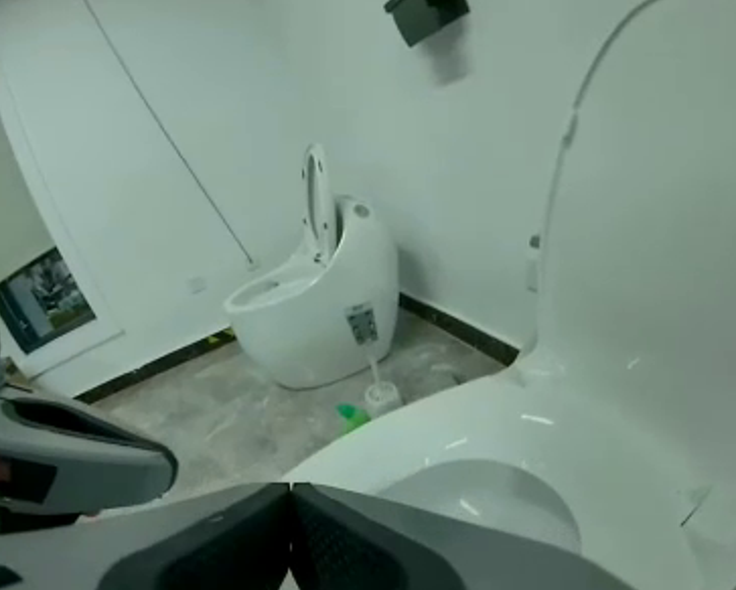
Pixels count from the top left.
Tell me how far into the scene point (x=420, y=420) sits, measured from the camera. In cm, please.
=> 36.8 cm
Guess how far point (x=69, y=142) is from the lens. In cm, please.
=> 106.0 cm
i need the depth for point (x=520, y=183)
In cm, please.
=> 73.7 cm
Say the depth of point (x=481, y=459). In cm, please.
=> 33.1 cm
